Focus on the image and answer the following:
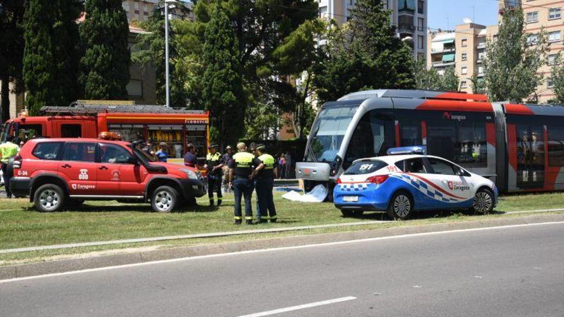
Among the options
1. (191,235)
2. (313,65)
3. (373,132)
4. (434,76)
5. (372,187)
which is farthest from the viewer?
(434,76)

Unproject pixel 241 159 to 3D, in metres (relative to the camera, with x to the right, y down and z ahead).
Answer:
(-0.87, 0.03, 13.19)

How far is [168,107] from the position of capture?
26859 millimetres

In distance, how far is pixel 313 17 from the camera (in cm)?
3856

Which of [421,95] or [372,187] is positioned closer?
[372,187]

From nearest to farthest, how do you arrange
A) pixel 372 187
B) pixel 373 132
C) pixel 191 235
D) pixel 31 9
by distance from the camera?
pixel 191 235 < pixel 372 187 < pixel 373 132 < pixel 31 9

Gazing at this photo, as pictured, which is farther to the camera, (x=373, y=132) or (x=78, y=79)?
(x=78, y=79)

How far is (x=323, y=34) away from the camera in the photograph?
1855 inches

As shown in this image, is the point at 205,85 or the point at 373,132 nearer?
the point at 373,132

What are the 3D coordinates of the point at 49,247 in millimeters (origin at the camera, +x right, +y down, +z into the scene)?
(-3946, 1513, 10273)

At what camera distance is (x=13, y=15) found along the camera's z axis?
37531 mm

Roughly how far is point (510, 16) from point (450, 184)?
35361 millimetres

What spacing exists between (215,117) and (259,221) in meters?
21.2

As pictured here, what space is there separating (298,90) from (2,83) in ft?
70.8

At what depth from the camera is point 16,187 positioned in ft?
50.7

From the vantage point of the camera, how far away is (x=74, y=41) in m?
35.3

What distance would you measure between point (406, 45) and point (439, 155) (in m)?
24.1

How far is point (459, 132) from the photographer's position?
2119 cm

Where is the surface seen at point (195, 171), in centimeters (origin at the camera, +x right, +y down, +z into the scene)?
(-235, 35, 1652)

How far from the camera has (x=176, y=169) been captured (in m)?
16.0

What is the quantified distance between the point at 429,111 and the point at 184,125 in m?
10.4

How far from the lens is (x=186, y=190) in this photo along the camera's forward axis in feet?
52.1

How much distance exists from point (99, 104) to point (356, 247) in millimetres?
17550
